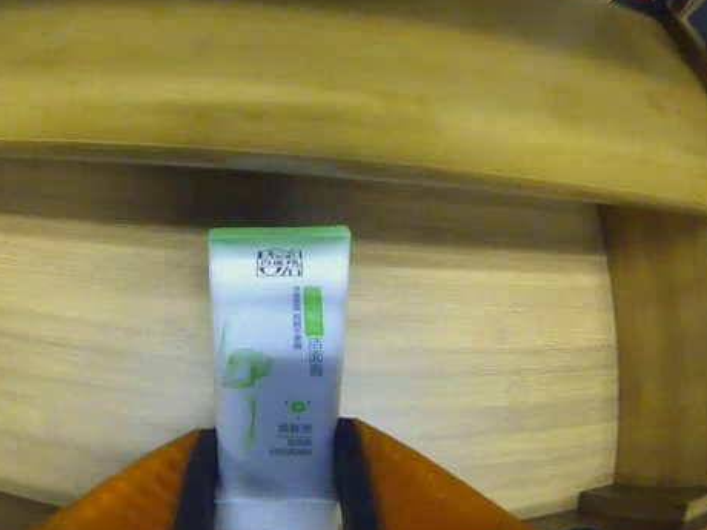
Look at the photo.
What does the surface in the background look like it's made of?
Light-coloured wood
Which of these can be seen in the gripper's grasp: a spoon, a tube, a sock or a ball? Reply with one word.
Tube
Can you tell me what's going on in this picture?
A gripper with orange and black fingers is holding a white and green tube with Chinese writing on it, in front of a pale wooden surface with wooden edges.
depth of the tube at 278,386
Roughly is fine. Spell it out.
fourteen centimetres
